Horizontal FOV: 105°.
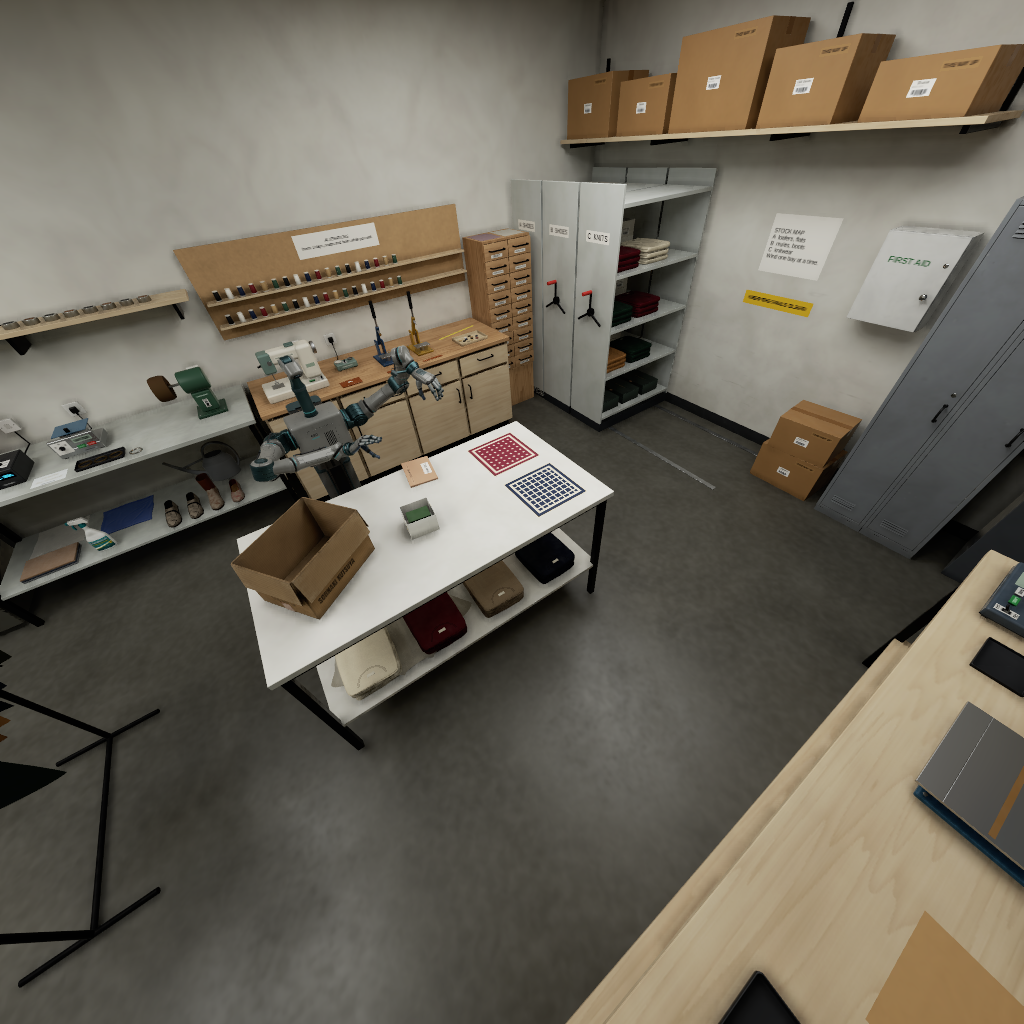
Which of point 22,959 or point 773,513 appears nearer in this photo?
point 22,959

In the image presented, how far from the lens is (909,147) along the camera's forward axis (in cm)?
207.6

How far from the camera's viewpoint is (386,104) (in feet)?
8.57

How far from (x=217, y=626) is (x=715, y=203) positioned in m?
4.61

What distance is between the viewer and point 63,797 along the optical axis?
1872mm

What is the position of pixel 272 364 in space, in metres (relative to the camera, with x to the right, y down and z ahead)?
(-1.641, -1.011, 2.670)

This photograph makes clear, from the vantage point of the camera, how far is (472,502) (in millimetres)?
1901

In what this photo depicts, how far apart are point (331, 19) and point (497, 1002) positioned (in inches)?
188.16

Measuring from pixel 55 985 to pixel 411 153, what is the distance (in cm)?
467.0

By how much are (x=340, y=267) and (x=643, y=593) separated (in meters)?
3.22

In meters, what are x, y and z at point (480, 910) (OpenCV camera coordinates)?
(-0.122, 1.540, 1.506)

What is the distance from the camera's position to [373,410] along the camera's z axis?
211.1 cm

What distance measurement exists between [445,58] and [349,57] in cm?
66.6

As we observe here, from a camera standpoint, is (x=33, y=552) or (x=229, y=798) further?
(x=33, y=552)

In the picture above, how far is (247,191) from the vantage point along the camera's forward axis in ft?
8.12

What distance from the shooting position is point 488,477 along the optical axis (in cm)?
203.1

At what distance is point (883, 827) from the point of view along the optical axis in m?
0.94

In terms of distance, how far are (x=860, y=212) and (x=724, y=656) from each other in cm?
275.0

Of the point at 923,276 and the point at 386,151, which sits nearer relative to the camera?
the point at 923,276

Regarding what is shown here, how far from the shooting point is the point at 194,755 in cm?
196.5

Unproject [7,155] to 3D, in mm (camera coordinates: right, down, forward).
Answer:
(-2518, -1779, 1945)

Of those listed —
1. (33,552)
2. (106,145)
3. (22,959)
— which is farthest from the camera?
(33,552)

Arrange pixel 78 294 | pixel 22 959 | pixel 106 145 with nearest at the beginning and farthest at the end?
1. pixel 22 959
2. pixel 106 145
3. pixel 78 294
